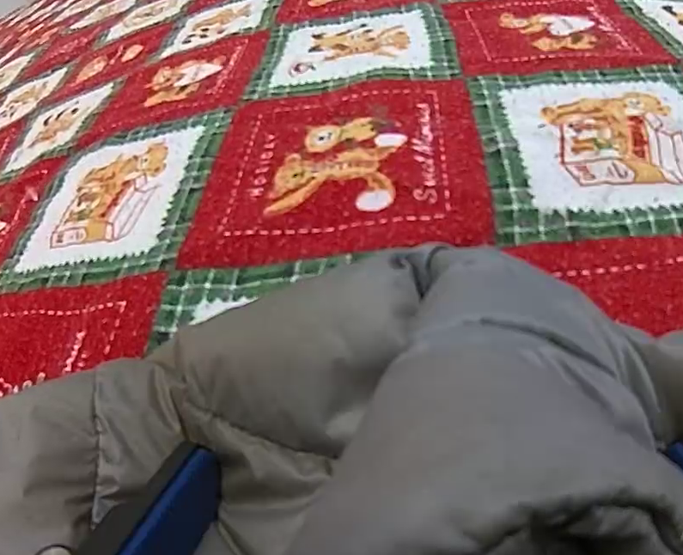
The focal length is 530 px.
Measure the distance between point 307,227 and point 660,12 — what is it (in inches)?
8.63

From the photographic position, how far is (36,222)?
0.650ft

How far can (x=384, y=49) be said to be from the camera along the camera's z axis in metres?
0.22

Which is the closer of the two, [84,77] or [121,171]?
[121,171]

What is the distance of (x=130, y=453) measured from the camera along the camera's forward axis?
10.4cm

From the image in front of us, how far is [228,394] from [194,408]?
0.01m

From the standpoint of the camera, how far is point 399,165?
16.1 cm

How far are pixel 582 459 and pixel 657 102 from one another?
15.8cm

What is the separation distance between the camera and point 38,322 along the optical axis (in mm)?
156

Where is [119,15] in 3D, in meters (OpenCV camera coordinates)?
(-0.224, -0.250, 0.433)

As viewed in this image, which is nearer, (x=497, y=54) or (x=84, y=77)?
(x=497, y=54)

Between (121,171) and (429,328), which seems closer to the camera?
(429,328)

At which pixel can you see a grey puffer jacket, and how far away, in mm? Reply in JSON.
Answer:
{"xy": [449, 399], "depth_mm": 70}

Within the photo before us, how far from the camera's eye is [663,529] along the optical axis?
2.35 inches

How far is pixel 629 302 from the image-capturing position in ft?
0.37

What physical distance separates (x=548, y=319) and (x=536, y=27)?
19.3 centimetres

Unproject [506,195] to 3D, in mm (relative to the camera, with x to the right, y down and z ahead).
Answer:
(47, -24, 145)

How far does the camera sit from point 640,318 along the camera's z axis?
11.0 centimetres
